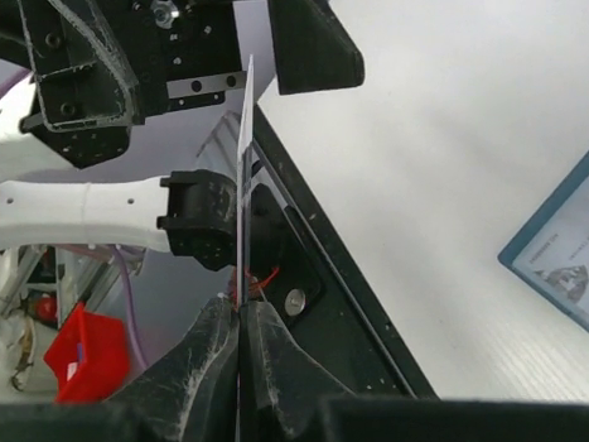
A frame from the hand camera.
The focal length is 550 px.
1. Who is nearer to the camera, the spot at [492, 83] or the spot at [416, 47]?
The spot at [492, 83]
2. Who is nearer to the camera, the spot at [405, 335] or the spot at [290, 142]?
The spot at [405, 335]
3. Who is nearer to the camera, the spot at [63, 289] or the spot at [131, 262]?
The spot at [131, 262]
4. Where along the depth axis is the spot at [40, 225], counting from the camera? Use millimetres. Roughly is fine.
Approximately 519 mm
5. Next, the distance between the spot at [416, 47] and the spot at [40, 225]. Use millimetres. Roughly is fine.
Approximately 420 mm
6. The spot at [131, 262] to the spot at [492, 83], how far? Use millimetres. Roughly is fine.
Approximately 657 mm
